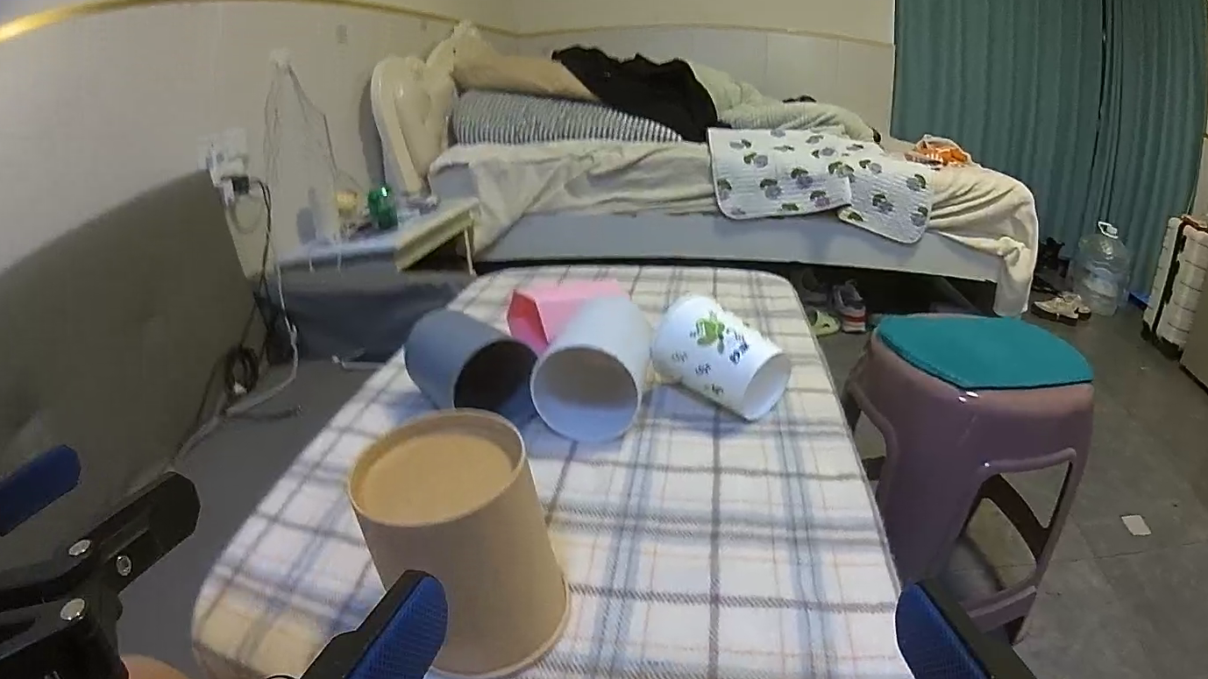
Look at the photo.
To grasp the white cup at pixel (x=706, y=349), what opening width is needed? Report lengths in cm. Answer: Close to 5.8 centimetres.
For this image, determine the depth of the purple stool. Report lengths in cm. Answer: Roughly 51.1 centimetres from the viewpoint.
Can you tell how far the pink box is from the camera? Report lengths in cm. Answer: That's 41.1 centimetres.
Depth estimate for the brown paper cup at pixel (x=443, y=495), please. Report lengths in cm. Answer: Around 18.7 centimetres.
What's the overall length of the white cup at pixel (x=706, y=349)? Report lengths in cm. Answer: Looks like 9.9 centimetres.
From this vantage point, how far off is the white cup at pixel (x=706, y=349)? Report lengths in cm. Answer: Its depth is about 36.3 centimetres.
